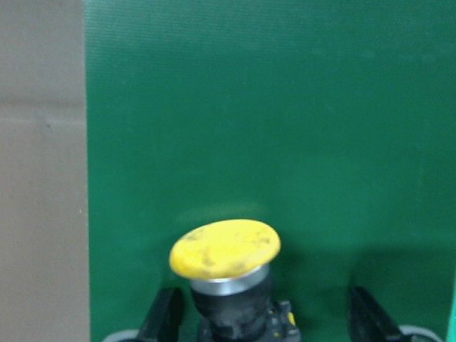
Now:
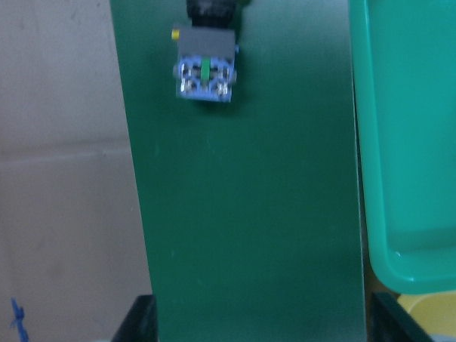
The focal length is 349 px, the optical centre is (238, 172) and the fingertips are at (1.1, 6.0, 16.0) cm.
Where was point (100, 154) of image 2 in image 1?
[43, 123]
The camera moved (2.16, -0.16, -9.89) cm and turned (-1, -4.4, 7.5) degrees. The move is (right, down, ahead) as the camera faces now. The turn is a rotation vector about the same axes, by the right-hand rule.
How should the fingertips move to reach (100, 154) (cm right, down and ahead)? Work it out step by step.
Same point in image 1: (43, 123)
Lens distortion: small
Without the rotation = (43, 123) rotated by (1, 4.4, -7.5) degrees = (72, 142)
Shift in x = 72 - 100 = -28 px
Pixels from centre = 72 - 238 = -166 px
Depth = (focal length · move right - pixels from centre · move ahead) / shift = (349 · 2.16 - (-166) · (-9.89)) / (-28) = (753.84 - 1641.74) / (-28) = -887.9 / (-28) = 31.7 cm
Right of the camera = (x - centre x) · depth / focal length = (100 - 238) · 31.7 / 349 = -12.5 cm
Down from the camera = (y - centre y) · depth / focal length = (154 - 172) · 31.7 / 349 = -1.6 cm
From the fingertips = (right, down, depth) - fingertips = (-12.5, -1.6, 31.7) - (1.1, 6.0, 16.0) = (-13.6, -7.6, 15.7) cm
Is that point where the fingertips would close? no
